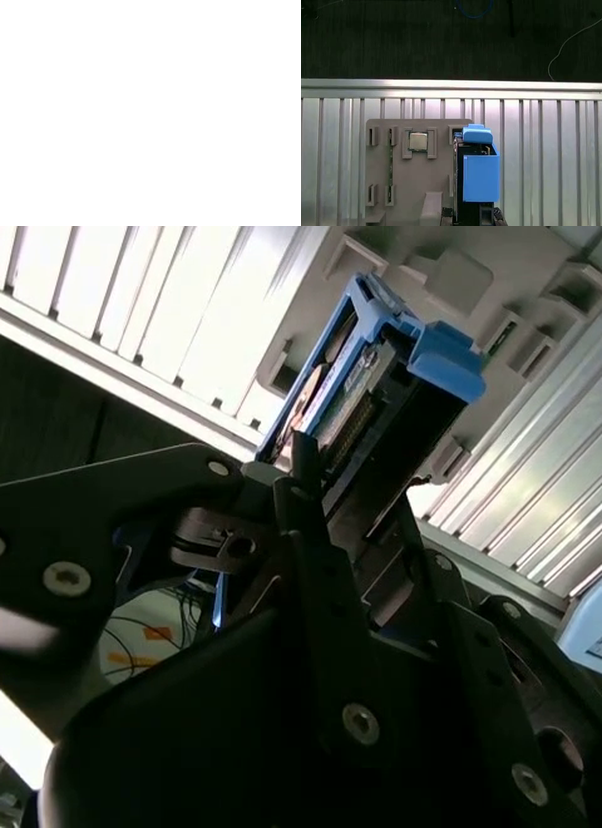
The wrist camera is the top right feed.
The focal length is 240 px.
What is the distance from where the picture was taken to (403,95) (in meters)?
0.47

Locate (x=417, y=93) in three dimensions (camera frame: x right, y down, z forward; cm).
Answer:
(-6.7, -3.7, 46.7)

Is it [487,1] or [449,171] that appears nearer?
[449,171]

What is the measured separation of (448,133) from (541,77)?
1026mm

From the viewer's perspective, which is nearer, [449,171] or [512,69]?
[449,171]

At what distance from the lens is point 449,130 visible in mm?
450

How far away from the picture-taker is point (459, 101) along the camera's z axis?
0.47 metres

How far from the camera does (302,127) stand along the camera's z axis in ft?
1.50

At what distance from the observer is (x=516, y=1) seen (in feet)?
4.38

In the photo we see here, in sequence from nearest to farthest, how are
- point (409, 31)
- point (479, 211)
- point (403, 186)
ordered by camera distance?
point (479, 211) < point (403, 186) < point (409, 31)

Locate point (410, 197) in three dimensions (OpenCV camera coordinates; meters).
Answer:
(-0.079, 0.161, 0.447)

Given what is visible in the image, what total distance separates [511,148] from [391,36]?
1069mm

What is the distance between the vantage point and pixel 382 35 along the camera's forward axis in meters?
1.30

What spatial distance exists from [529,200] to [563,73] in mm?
1064

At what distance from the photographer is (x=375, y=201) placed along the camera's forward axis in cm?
43.5

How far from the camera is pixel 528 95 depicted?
0.47 m

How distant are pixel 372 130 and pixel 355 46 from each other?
3.344ft

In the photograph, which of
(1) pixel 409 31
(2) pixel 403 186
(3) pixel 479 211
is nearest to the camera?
(3) pixel 479 211

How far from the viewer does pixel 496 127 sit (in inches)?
18.35

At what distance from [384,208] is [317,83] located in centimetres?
27.4

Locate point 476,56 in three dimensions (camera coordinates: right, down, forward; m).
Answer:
(0.140, -0.313, 1.304)

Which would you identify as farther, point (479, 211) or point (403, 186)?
point (403, 186)

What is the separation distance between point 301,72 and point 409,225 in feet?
3.91
